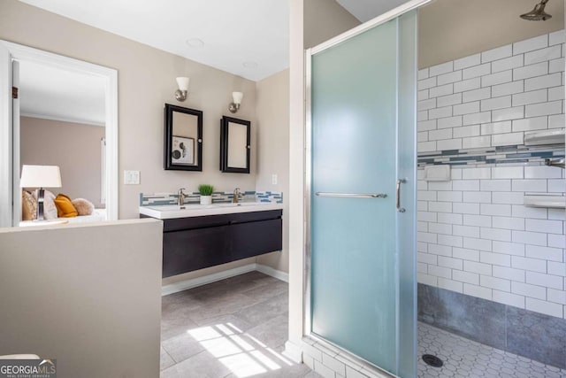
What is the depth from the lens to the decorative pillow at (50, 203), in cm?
368.8
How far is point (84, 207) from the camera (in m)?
4.414
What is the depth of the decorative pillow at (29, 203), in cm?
331.0
